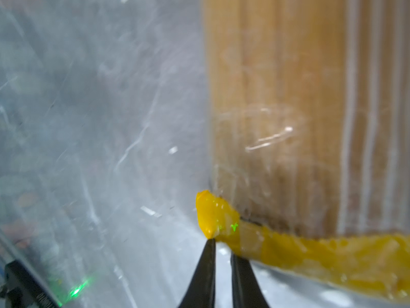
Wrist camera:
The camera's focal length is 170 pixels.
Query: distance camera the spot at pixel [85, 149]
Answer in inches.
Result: 6.6 in
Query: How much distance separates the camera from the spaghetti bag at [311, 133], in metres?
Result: 0.077 m
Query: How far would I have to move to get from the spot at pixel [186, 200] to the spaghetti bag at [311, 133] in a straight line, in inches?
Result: 3.4 in
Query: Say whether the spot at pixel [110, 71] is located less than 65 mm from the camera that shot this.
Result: no
